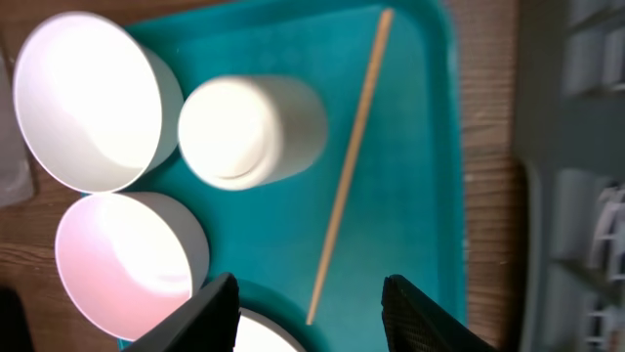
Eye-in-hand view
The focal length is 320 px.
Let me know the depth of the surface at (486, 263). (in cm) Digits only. 23
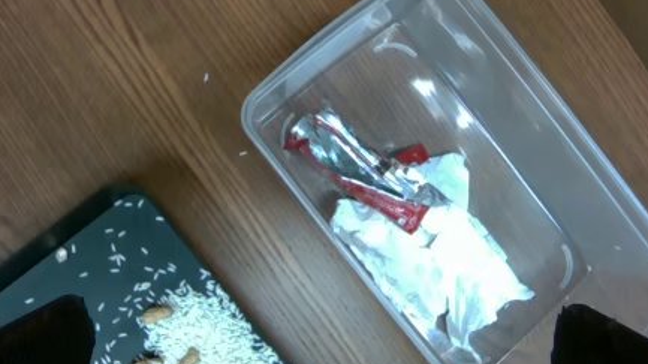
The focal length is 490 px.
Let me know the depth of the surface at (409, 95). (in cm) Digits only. 43
